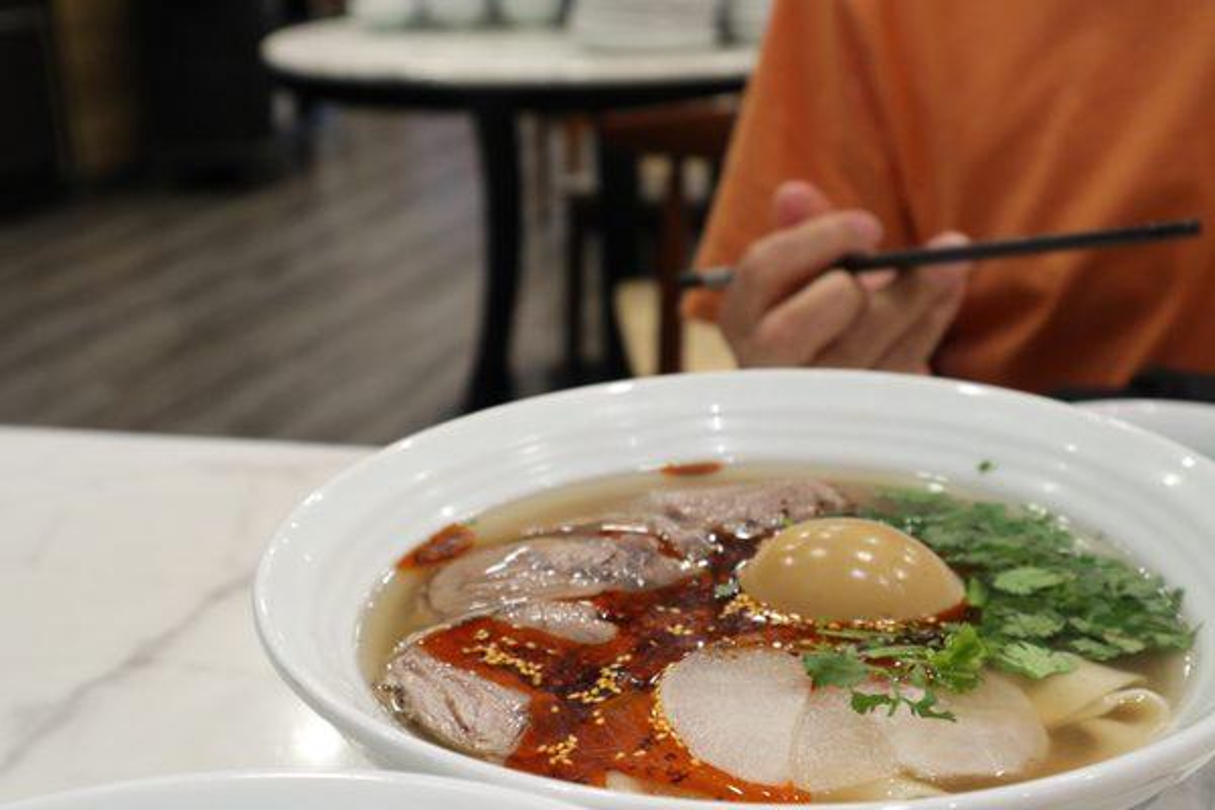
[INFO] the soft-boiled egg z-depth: 0.545 m
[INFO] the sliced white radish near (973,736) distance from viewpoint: 0.483 m
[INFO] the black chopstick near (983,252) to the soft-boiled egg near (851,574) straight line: 0.242 m
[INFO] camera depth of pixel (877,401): 0.639 m
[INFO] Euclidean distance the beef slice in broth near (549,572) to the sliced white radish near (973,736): 0.135 m
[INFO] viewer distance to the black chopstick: 0.754 m
